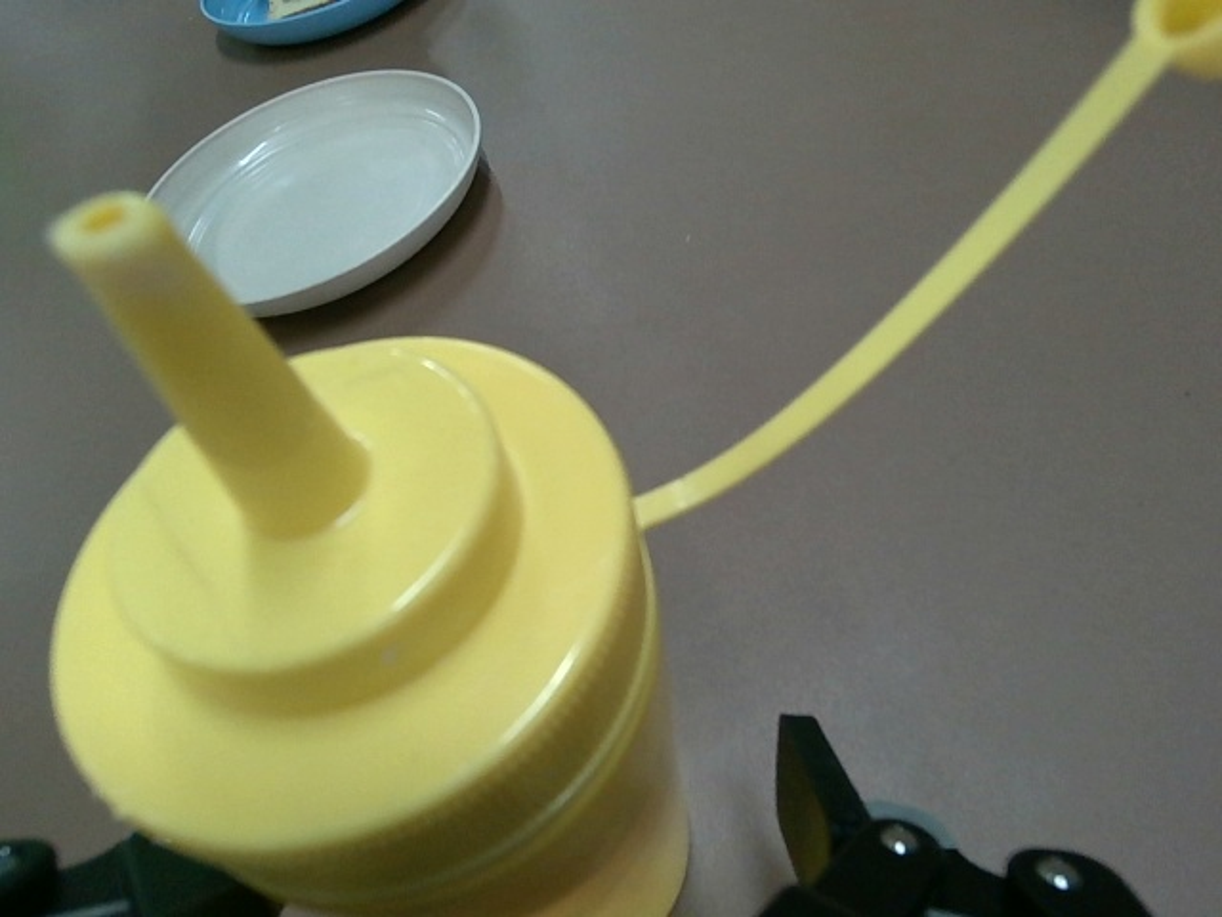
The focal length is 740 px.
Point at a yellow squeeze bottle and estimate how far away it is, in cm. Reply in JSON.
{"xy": [358, 654], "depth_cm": 7.4}
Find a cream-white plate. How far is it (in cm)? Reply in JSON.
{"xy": [325, 186], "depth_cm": 41.8}
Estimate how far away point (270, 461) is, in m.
0.078
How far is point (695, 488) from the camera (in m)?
0.265
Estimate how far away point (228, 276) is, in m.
0.388
